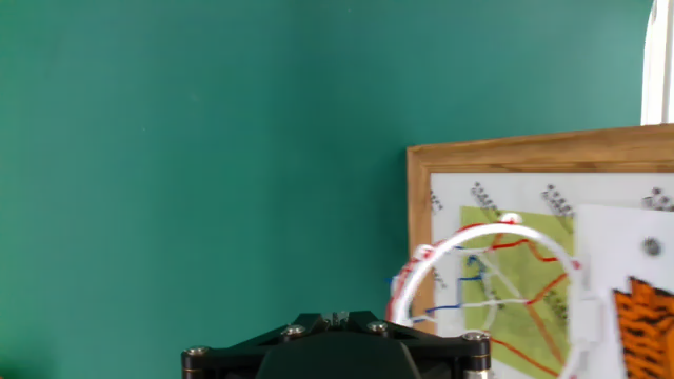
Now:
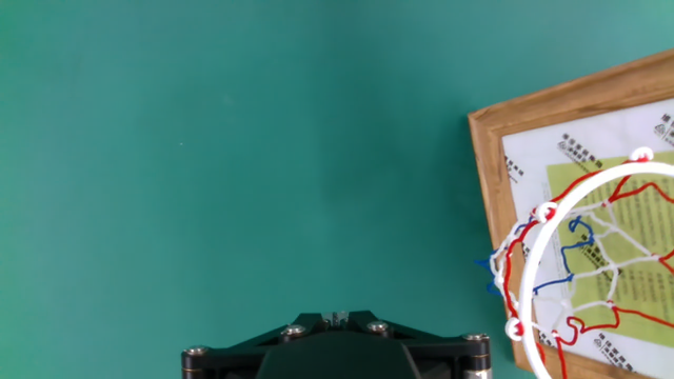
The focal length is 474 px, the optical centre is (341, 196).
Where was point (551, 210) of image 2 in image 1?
[429, 251]
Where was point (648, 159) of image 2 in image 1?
[515, 222]
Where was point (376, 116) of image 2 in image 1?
[326, 134]
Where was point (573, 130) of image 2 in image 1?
[484, 180]
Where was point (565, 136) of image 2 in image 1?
[476, 184]
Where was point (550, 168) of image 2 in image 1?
[462, 209]
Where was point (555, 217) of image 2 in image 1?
[433, 258]
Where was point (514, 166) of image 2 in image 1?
[436, 200]
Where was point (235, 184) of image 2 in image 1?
[187, 174]
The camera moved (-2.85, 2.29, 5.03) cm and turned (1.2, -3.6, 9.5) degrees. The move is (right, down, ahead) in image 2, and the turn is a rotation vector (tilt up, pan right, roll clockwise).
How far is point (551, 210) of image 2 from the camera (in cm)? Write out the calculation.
Match in image 1: (429, 251)
Lens distortion: small
Corrected for the turn = (429, 251) rotated by (-1.2, 3.6, -9.5) degrees = (469, 244)
Parallax in x = 469 - 551 = -82 px
Pixels from centre = 469 - 341 = 128 px
Depth = (focal length * move right - pixels from centre * move ahead) / parallax = (474 * (-2.85) - 128 * 5.03) / (-82) = (-1350.9 - 643.84) / (-82) = -1994.74 / (-82) = 24.3 cm
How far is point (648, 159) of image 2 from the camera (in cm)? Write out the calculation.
Match in image 1: (515, 222)
Lens distortion: small
Corrected for the turn = (515, 222) rotated by (-1.2, 3.6, -9.5) degrees = (552, 200)
Parallax in x = 552 - 648 = -96 px
Pixels from centre = 552 - 341 = 211 px
Depth = (focal length * move right - pixels from centre * move ahead) / parallax = (474 * (-2.85) - 211 * 5.03) / (-96) = (-1350.9 - 1061.33) / (-96) = -2412.23 / (-96) = 25.1 cm
